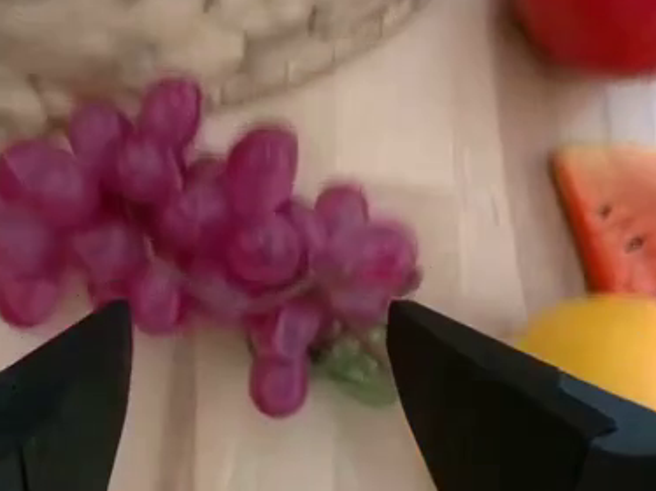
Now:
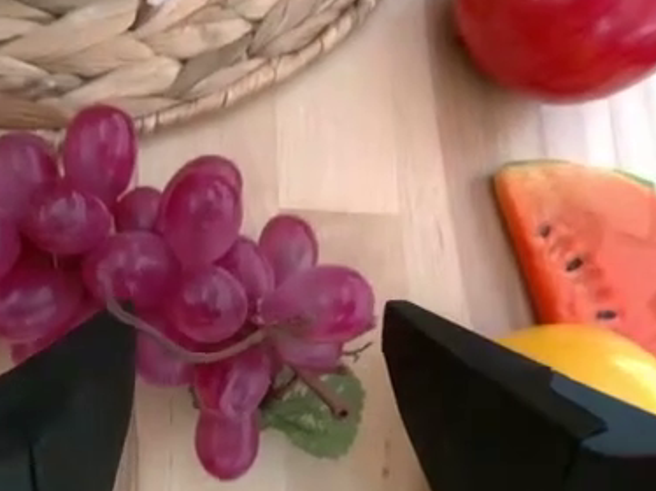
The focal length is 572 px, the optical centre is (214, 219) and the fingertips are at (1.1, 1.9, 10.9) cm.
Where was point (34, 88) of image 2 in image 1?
[115, 60]
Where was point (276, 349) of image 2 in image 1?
[325, 298]
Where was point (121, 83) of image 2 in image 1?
[192, 55]
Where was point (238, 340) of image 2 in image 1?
[289, 286]
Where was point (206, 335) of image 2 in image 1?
[260, 278]
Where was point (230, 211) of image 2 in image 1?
[286, 171]
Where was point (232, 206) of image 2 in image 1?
[287, 166]
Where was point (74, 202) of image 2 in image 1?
[147, 160]
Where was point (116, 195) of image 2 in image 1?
[185, 157]
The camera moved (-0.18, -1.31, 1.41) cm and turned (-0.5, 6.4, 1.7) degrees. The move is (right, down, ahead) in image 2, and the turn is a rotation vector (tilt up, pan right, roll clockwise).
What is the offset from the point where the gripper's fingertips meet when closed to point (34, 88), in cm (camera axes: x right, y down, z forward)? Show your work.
Same point in image 1: (115, 60)
Lens distortion: small
With the camera's turn undone = (115, 60) rotated by (0.5, -6.4, -1.7) degrees = (42, 54)
Shift in y = 54 - 88 = -34 px
Pixels from centre = 54 - 219 = -165 px
Depth = (focal length * move down - pixels from centre * move ahead) / shift = (572 * (-1.31) - (-165) * 1.41) / (-34) = (-749.32 - (-232.65)) / (-34) = -516.67 / (-34) = 15.2 cm
Right of the camera = (x - centre x) * depth / focal length = (34 - 214) * 15.2 / 572 = -4.8 cm
Down from the camera = (y - centre y) * depth / focal length = (88 - 219) * 15.2 / 572 = -3.5 cm
Offset = (right, down, depth) - fingertips = (-4.8, -3.5, 15.2) - (1.1, 1.9, 10.9) = (-5.9, -5.4, 4.3) cm
Would the fingertips close on that exact spot? no
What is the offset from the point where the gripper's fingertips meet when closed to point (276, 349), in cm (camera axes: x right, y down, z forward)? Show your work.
Same point in image 1: (325, 298)
Lens distortion: small
With the camera's turn undone = (325, 298) rotated by (0.5, -6.4, -1.7) degrees = (262, 289)
Shift in y = 289 - 349 = -60 px
Pixels from centre = 289 - 219 = 70 px
Depth = (focal length * move down - pixels from centre * move ahead) / shift = (572 * (-1.31) - 70 * 1.41) / (-60) = (-749.32 - 98.7) / (-60) = -848.02 / (-60) = 14.1 cm
Right of the camera = (x - centre x) * depth / focal length = (276 - 214) * 14.1 / 572 = 1.5 cm
Down from the camera = (y - centre y) * depth / focal length = (349 - 219) * 14.1 / 572 = 3.2 cm
Offset = (right, down, depth) - fingertips = (1.5, 3.2, 14.1) - (1.1, 1.9, 10.9) = (0.4, 1.3, 3.2) cm
Would the fingertips close on that exact spot? no
